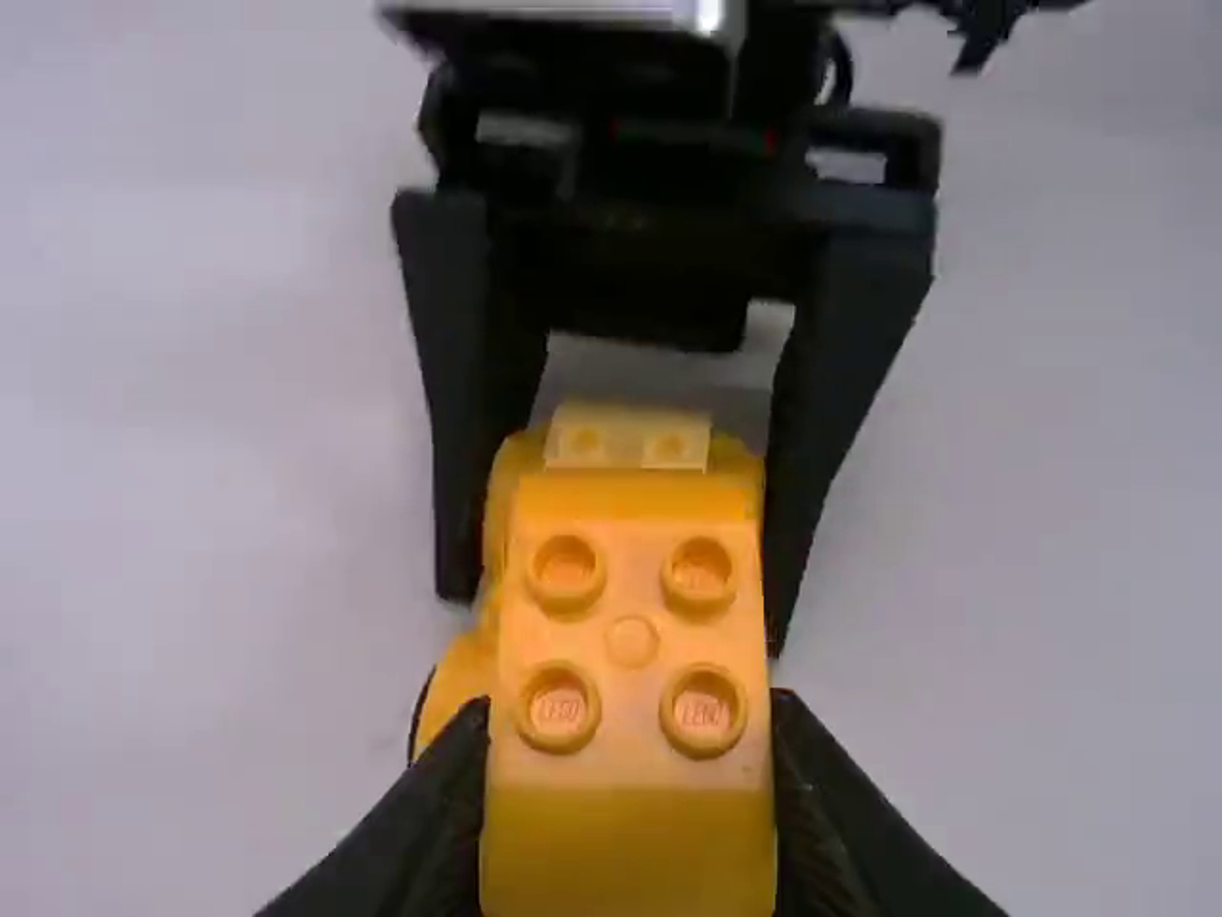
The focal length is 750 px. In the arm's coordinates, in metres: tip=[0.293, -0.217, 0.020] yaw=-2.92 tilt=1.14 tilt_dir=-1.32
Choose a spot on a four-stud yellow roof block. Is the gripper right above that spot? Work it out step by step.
Four-stud yellow roof block: pixel (632, 640)
Spot straight below the gripper: (631, 736)
Gap right in the image ≈ 0.001 m
Gap up in the image ≈ 0.008 m
Image right, in the arm's axes = (cos(yaw), sin(yaw)) = (cos(-2.92), sin(-2.92)) = (-0.976, -0.220)
Image up, in the arm's axes = (-sin(yaw), cos(yaw)) = (0.220, -0.976)
Move = gap right × image right + gap up × image up = 0.001 × (-0.976, -0.220) + 0.008 × (0.220, -0.976) = (0.001, -0.008) m
Target = tip + move = (0.293, -0.217) + (0.001, -0.008) = (0.294, -0.225) m
Distance to move = √(0.001² + (-0.008)²) = 0.008 m
Lined up (within 0.02 m)? 0.008 < 0.02, so yes
